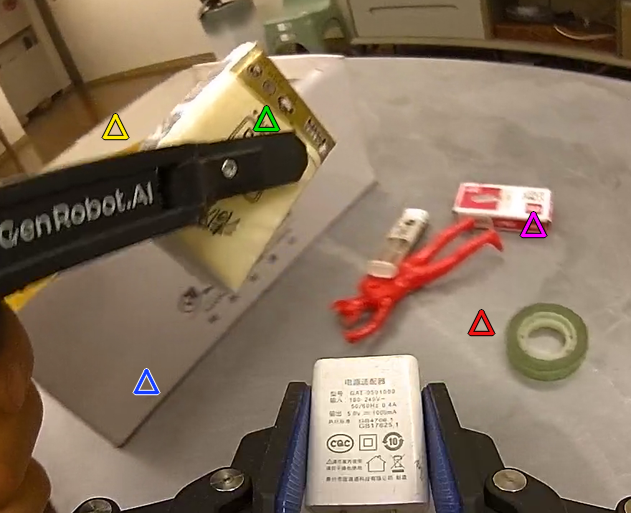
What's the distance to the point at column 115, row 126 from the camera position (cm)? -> 40.1
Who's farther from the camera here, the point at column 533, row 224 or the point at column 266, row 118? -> point at column 533, row 224
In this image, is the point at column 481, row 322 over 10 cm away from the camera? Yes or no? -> yes
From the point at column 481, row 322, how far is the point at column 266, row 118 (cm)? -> 17.4
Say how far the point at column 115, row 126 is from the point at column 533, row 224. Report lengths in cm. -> 38.8
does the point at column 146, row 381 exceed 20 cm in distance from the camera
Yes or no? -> yes
